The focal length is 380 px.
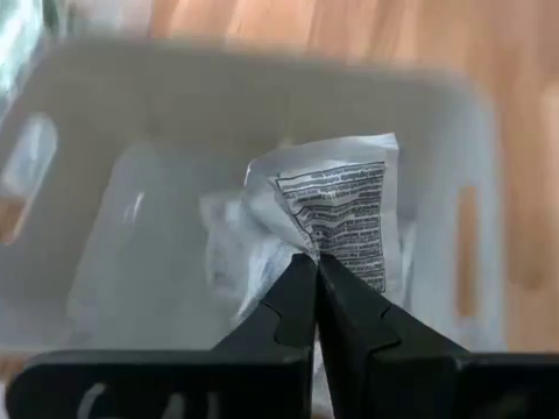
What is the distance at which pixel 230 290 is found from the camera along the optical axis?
0.190 m

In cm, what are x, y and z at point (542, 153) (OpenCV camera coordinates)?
(16.5, -3.5, 23.2)

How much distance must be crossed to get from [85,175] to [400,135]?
0.168m

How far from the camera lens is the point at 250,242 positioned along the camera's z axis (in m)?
0.189

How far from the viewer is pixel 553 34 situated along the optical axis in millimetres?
267

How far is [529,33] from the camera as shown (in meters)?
0.268

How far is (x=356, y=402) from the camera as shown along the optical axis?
0.068m

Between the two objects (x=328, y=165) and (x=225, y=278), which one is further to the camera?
(x=225, y=278)

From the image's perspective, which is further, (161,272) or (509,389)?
(161,272)

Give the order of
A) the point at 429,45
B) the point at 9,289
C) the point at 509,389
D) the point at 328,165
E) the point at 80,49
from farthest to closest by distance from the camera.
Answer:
the point at 429,45 → the point at 80,49 → the point at 9,289 → the point at 328,165 → the point at 509,389

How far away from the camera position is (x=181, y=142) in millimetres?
233

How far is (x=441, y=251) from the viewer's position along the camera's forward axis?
0.169 metres

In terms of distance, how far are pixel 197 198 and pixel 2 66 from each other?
121mm

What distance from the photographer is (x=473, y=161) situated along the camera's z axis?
6.13 inches

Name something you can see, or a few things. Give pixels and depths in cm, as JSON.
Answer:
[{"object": "white tray", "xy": [260, 71], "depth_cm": 18.7}]

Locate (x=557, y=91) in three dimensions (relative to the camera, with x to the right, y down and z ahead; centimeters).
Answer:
(18.7, -8.0, 24.9)

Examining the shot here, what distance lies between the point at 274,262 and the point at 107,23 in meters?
0.195
